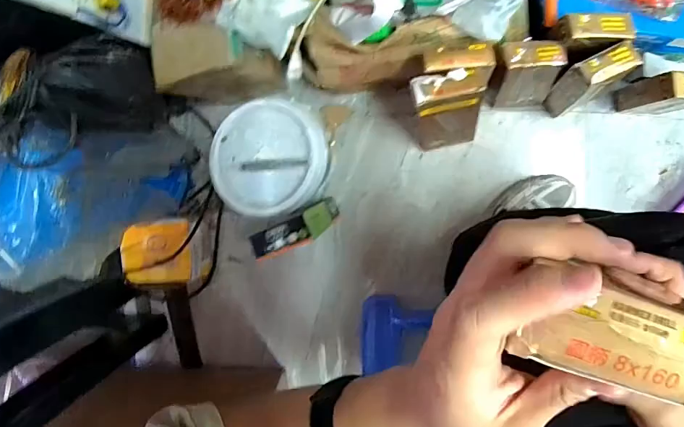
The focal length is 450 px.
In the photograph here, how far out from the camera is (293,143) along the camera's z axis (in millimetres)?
636

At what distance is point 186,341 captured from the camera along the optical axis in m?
0.868

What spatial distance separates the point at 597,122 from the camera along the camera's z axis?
0.719 meters

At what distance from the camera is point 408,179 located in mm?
778

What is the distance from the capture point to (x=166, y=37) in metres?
0.542

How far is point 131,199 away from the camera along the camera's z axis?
597mm

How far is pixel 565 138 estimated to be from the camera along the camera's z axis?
2.405ft

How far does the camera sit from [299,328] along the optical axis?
84.8cm

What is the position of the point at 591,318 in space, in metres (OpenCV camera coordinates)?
(0.083, 0.034, 0.130)

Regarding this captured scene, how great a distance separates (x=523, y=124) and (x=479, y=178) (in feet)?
0.425

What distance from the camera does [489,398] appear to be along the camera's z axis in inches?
6.56

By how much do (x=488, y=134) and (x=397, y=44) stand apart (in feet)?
0.863

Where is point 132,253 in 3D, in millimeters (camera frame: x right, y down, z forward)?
(-404, 61, 783)

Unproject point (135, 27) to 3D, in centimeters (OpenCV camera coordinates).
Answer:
(-39.0, -34.8, 70.6)
